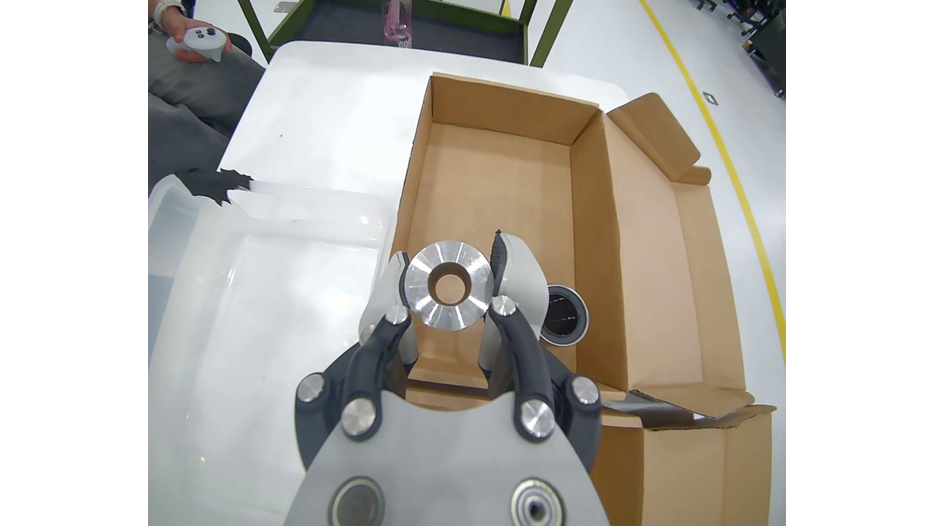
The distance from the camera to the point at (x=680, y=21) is 186 cm.
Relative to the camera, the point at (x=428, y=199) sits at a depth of 29 cm.
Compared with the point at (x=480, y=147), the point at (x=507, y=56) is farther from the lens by 35 cm.
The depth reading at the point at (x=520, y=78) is 38 cm.
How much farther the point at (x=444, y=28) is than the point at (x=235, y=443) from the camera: 49 cm.
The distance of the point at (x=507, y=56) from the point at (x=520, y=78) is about 43 cm.
